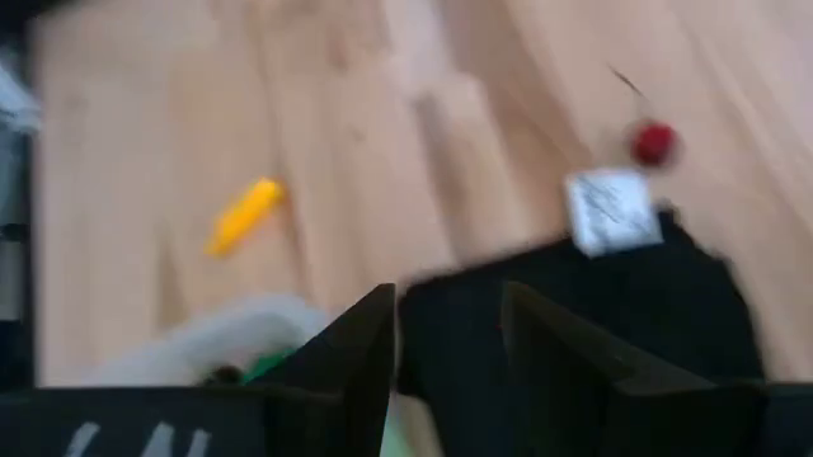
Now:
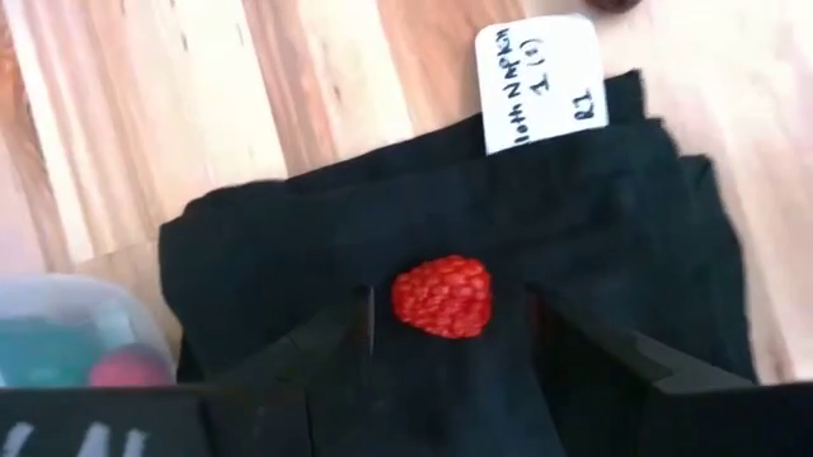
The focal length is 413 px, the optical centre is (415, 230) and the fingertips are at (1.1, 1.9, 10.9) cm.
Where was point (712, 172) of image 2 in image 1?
[729, 269]
